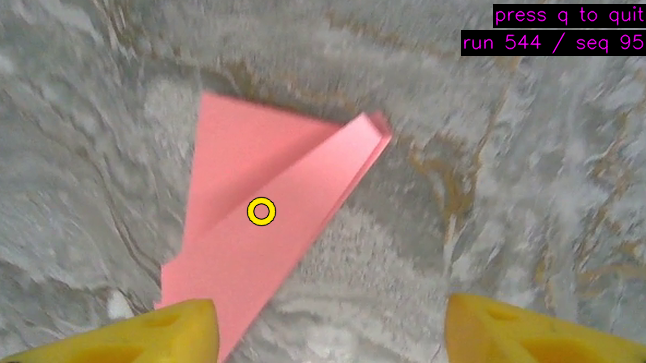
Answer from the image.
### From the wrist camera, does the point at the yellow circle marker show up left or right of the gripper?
Left

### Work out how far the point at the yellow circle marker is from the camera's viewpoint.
17.4 cm

